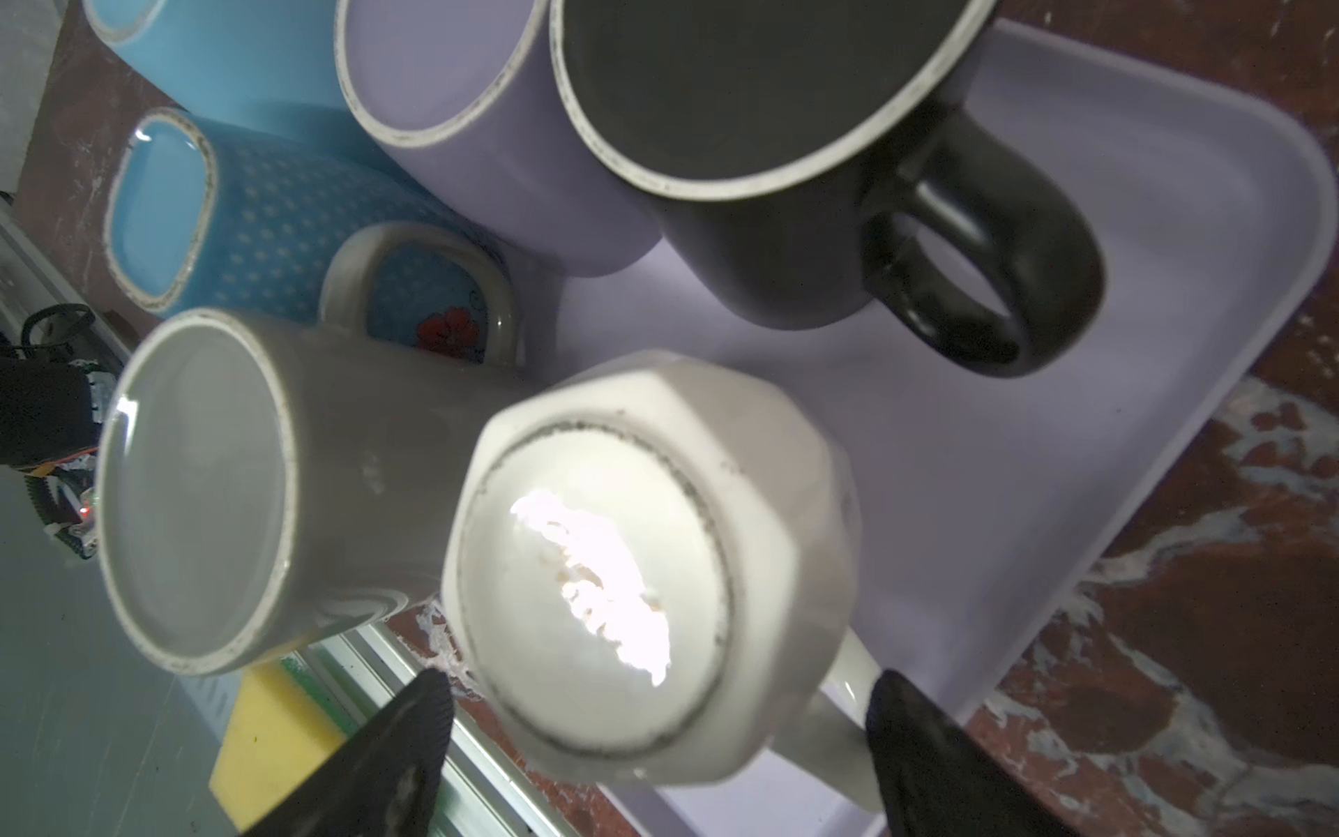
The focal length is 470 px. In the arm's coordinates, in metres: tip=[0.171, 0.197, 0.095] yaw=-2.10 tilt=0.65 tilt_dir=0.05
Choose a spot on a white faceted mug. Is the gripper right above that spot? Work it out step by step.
White faceted mug: at (616, 566)
Spot straight below the gripper: (646, 692)
Error right in the picture ≈ 0.008 m, after correcting for the viewing angle (in raw pixels, the point is left of the landing spot)
Error up in the picture ≈ 0.030 m
Picture right, in the arm's axes = (cos(yaw), sin(yaw)) = (cos(-2.10), sin(-2.10)) = (-0.505, -0.863)
Picture up, in the arm's axes = (-sin(yaw), cos(yaw)) = (0.863, -0.505)
Move = error right × picture right + error up × picture up = 0.008 × (-0.505, -0.863) + 0.030 × (0.863, -0.505) = (0.022, -0.022) m
New position = tip + move = (0.171, 0.197) + (0.022, -0.022) = (0.193, 0.175) m
Distance to move = √(0.022² + (-0.022)²) = 0.031 m
Lined up (within 0.02 m)? 0.031 ≥ 0.02, so no
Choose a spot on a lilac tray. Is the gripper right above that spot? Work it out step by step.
Lilac tray: at (1086, 363)
Spot straight below the gripper: (646, 692)
Error right in the picture ≈ 0.104 m
Error up in the picture ≈ 0.069 m
Picture right, in the arm's axes = (cos(yaw), sin(yaw)) = (cos(-2.10), sin(-2.10)) = (-0.505, -0.863)
Picture up, in the arm's axes = (-sin(yaw), cos(yaw)) = (0.863, -0.505)
Move = error right × picture right + error up × picture up = 0.104 × (-0.505, -0.863) + 0.069 × (0.863, -0.505) = (0.007, -0.125) m
New position = tip + move = (0.171, 0.197) + (0.007, -0.125) = (0.178, 0.072) m
Distance to move = √(0.007² + (-0.125)²) = 0.125 m
Lined up (within 0.02 m)? 0.125 ≥ 0.02, so no
